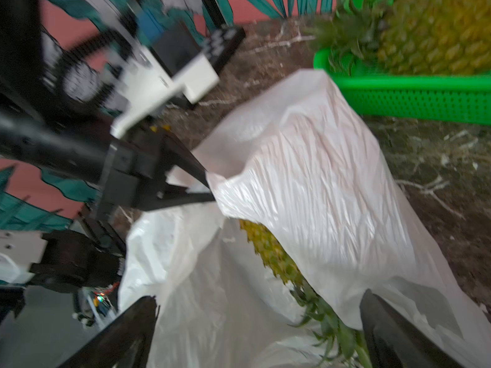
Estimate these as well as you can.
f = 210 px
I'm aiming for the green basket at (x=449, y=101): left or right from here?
Pretty sure it's right.
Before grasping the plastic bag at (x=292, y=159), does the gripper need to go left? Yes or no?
No
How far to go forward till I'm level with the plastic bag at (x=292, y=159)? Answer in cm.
About 11.5 cm.
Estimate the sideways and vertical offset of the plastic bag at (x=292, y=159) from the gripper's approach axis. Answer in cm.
It's 3.2 cm to the right and 2.5 cm up.
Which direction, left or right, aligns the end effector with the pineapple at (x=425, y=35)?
For the pineapple at (x=425, y=35), it's right.
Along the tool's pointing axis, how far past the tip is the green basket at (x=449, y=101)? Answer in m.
Looks like 0.209 m.
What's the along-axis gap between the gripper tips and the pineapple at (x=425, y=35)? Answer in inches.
Something like 8.6 in.
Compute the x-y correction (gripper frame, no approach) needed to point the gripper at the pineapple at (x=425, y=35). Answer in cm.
To line the gripper up with the pineapple at (x=425, y=35) in its own frame, it should move 18.8 cm to the right and 12.6 cm up.
